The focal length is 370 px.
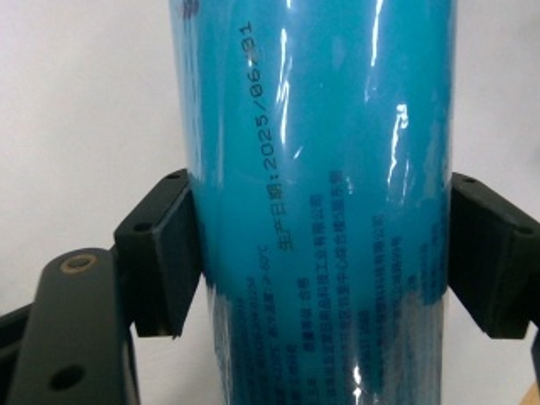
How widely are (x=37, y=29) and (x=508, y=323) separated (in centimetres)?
23.6

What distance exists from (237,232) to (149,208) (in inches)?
0.91

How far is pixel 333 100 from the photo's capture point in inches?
2.46

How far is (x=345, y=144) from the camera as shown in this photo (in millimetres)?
64

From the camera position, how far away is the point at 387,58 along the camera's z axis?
0.06 metres

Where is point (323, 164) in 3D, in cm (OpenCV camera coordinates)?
(1.0, -0.7, 6.5)

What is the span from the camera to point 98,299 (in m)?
0.06

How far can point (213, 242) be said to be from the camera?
7.9 centimetres

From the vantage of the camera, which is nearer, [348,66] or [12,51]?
[348,66]

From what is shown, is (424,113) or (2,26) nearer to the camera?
(424,113)

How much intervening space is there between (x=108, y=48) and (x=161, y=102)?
0.04 m

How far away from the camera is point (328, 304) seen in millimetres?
70

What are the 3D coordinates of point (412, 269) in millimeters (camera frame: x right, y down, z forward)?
(29, 13, 72)

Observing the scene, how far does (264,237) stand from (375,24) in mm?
42

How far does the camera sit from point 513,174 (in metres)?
0.19

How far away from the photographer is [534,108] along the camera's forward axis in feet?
0.62

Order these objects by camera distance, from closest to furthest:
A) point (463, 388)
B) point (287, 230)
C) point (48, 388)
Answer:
point (48, 388), point (287, 230), point (463, 388)

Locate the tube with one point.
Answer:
(316,152)
